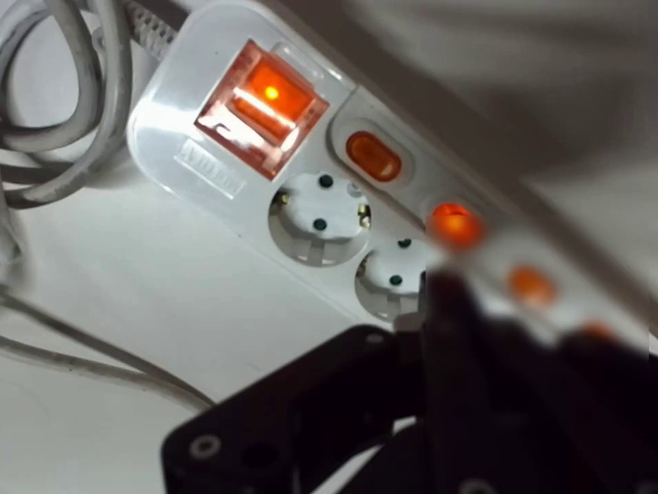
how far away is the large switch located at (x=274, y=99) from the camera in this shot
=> 17.2 centimetres.
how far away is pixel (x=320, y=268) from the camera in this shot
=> 20.0 centimetres.
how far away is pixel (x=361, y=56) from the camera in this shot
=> 20.1 centimetres.
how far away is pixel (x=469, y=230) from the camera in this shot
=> 19.1 centimetres.
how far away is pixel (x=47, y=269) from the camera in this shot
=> 25.5 centimetres.
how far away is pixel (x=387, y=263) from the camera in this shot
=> 21.4 centimetres.
